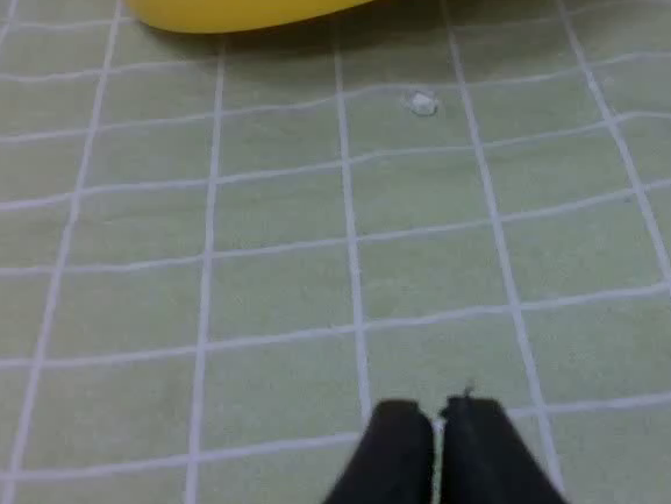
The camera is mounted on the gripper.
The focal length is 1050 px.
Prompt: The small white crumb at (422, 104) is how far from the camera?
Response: ~38.4 cm

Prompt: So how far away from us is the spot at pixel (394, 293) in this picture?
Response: ~31.9 cm

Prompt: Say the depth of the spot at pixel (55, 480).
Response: ~28.5 cm

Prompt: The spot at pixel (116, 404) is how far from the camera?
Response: ~30.1 cm

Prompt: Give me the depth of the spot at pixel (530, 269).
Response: ~31.9 cm

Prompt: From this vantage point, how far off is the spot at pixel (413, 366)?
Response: ~29.8 cm

